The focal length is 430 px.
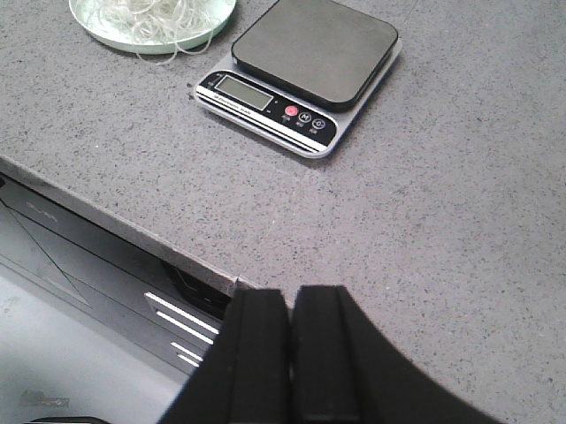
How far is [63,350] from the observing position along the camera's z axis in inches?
44.09

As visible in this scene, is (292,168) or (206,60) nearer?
(292,168)

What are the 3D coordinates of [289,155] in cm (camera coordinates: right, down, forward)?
(0.9, -4.4, 40.7)

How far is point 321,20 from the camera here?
1.520 feet

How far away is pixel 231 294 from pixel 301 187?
111 mm

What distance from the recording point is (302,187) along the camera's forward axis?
387 mm

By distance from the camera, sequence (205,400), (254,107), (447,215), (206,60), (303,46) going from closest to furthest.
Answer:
(205,400) < (447,215) < (254,107) < (303,46) < (206,60)

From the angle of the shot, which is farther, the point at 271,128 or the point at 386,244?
the point at 271,128

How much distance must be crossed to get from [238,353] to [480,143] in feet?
1.360

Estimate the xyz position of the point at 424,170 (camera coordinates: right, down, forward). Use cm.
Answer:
(13.4, -2.9, 40.8)

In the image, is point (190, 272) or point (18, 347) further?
point (18, 347)

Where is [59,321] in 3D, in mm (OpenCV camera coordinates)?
(-581, 315, 1158)

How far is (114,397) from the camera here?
1068mm

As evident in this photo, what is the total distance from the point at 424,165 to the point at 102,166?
29.4 centimetres

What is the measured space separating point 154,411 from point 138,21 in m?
0.931

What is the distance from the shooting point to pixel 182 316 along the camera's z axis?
0.602 m

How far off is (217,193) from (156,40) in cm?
19.4

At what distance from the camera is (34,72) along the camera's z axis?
0.443 meters

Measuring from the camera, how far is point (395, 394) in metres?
0.069

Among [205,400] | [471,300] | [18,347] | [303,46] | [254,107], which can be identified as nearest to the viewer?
[205,400]

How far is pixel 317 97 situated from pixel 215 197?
133 mm

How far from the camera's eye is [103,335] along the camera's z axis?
1.145 meters

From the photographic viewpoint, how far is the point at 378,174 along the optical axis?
40.2cm
